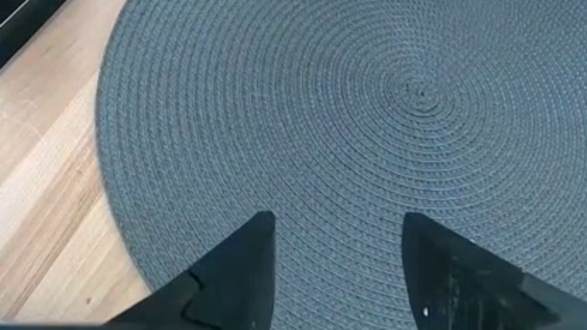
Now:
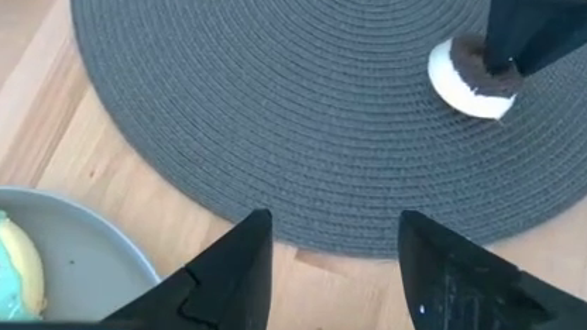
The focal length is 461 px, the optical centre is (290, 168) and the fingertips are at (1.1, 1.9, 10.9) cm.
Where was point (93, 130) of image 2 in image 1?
[99, 247]
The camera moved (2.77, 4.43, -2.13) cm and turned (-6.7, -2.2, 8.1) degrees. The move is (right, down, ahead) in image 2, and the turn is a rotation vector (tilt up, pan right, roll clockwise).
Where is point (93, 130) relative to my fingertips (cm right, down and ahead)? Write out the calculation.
In image 1: (99, 247)
Lens distortion: small
With the camera's turn undone = (99, 247) rotated by (6.7, 2.2, -8.1) degrees = (131, 216)
Parallax in y = 216 - 130 = 86 px
Pixels from centre = 216 - 168 = 48 px
Depth = (focal length * move down - pixels from centre * move ahead) / parallax = (461 * 4.43 - 48 * (-2.13)) / 86 = (2042.23 - (-102.24)) / 86 = 2144.47 / 86 = 24.9 cm
Right of the camera = (x - centre x) * depth / focal length = (93 - 290) * 24.9 / 461 = -10.6 cm
Down from the camera = (y - centre y) * depth / focal length = (130 - 168) * 24.9 / 461 = -2.1 cm
Offset = (right, down, depth) - fingertips = (-10.6, -2.1, 24.9) - (1.1, 1.9, 10.9) = (-11.7, -4.0, 14.0) cm
Between the fingers? no
